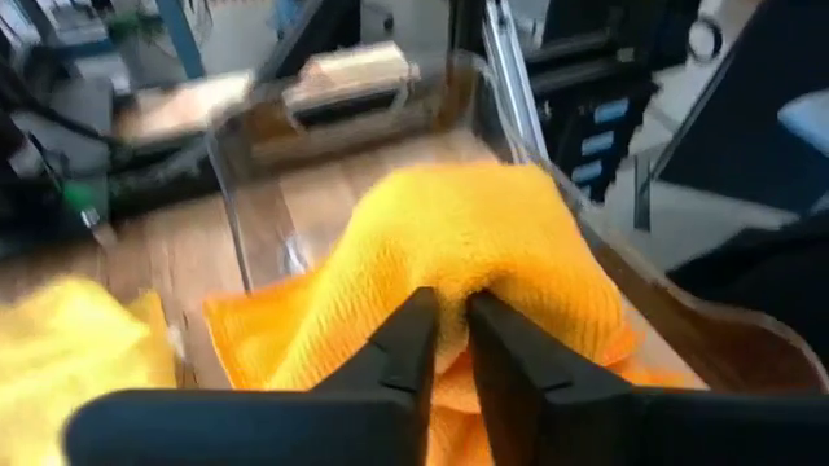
[request] How far in the gripper's pointing direction does the basket at (248, 220) lie beyond the fingertips? A rough figure will do.
[reply] 8 inches or so.
[request] Which direction and how far sideways to align the fingertips with the basket at (248, 220)? A rough figure will do.
[reply] 5 inches left, more or less.
